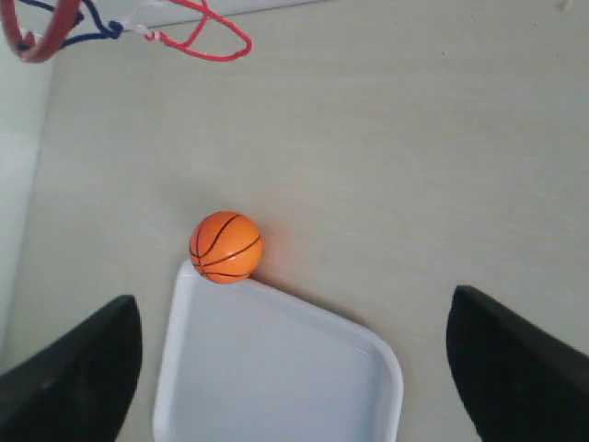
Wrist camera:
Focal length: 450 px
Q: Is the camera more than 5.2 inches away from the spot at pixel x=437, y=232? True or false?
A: True.
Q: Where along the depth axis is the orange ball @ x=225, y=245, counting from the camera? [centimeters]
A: 32.5 centimeters.
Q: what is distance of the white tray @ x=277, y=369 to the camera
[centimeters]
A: 35.0 centimeters.
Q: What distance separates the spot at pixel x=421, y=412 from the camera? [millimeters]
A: 264 millimeters.
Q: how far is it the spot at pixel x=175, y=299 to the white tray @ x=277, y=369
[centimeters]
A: 14.8 centimeters.
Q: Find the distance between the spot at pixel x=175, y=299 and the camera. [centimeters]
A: 45.0 centimeters.
